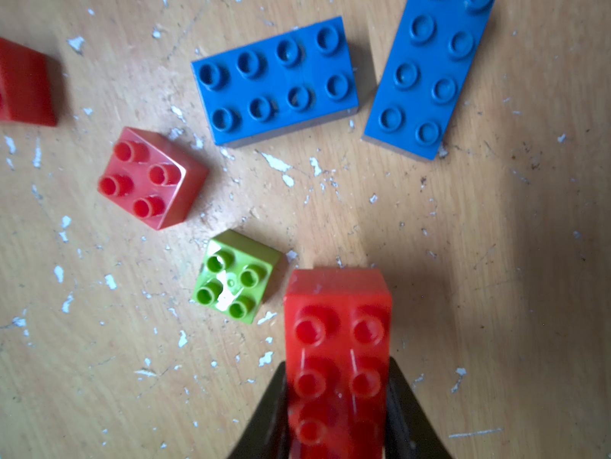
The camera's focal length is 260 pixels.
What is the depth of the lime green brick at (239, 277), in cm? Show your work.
True span ≈ 3.0 cm
Opposite edges: (203, 262), (265, 288)
Span in the image = √((265 - 203)² + (288 - 262)²) = 67 px
Distance = focal length × true span / span in the image = 260 × 3.0 / 67 = 11.6 cm
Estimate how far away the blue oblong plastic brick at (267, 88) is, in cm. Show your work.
True span ≈ 6.2 cm
Opposite edges: (204, 107), (351, 63)
Span in the image = √((351 - 204)² + (107 - 63)²) = 153 px
Distance = focal length × true span / span in the image = 260 × 6.2 / 153 = 10.5 cm
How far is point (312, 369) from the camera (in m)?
0.074
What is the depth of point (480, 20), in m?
0.097
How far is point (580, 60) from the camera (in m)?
0.116
